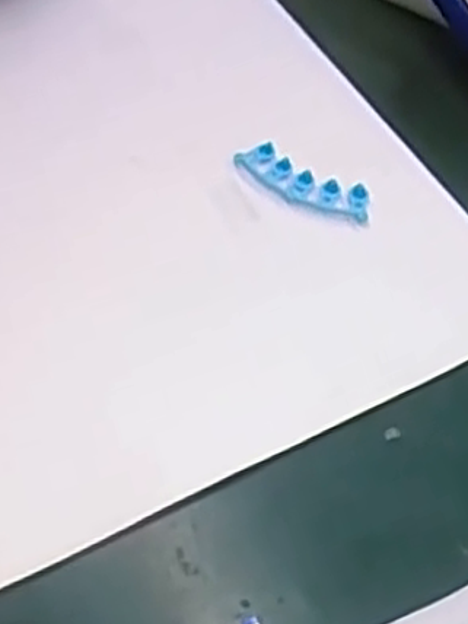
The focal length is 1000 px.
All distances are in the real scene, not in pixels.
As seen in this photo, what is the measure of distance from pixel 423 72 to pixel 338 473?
37.6 centimetres

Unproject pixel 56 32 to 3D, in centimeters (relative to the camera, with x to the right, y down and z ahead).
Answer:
(-13.4, -21.1, 75.1)

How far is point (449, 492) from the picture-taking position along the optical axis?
0.527 m

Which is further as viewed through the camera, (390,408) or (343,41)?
(343,41)

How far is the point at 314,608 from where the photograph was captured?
50.1 cm

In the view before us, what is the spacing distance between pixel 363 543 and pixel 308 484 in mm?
41

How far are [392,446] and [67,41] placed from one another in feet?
1.331

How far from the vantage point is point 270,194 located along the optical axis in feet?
2.137

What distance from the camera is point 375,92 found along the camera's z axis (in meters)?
0.796

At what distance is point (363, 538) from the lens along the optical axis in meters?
0.519

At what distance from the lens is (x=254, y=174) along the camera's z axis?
654 millimetres

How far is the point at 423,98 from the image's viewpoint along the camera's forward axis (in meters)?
0.772

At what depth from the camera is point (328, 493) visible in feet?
1.733

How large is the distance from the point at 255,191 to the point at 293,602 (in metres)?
0.272

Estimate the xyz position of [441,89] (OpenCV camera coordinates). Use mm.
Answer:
(162, -174, 766)

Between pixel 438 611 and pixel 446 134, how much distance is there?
0.429 m

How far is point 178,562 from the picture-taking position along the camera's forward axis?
0.493 metres

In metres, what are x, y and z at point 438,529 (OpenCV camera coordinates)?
(0.106, 0.113, 0.517)
